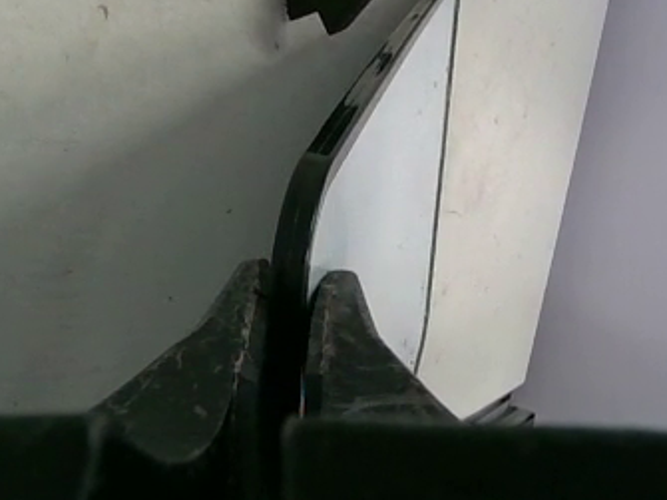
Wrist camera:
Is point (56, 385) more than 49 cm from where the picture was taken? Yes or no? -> No
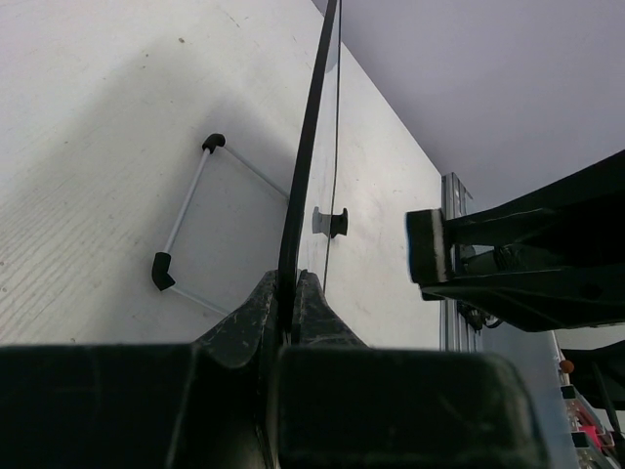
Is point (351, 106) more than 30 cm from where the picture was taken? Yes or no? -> Yes
